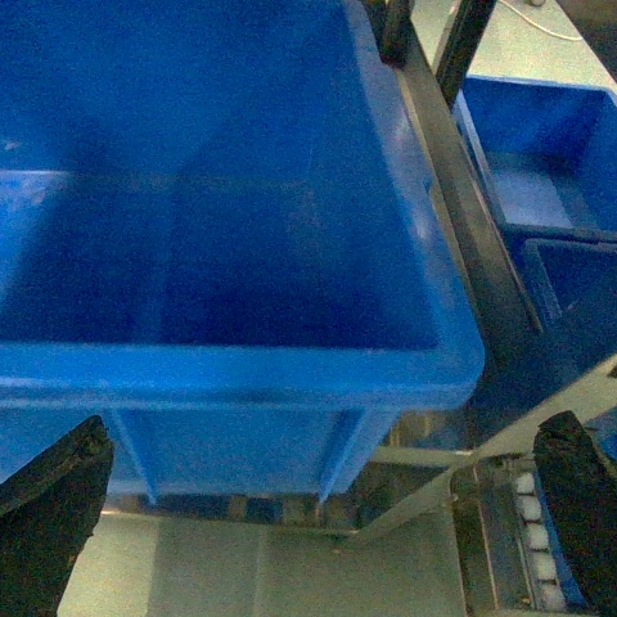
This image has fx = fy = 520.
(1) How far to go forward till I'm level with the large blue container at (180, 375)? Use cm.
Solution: Moving straight along its axis, the tool tip reaches the level of the large blue container at (180, 375) after 6.0 cm.
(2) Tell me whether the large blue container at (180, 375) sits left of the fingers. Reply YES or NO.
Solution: YES
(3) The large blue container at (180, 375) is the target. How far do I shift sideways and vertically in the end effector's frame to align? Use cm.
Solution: In the gripper frame, pointing the fingers straight at the large blue container at (180, 375) calls for a shift of 4.2 cm left and 3.1 cm down.
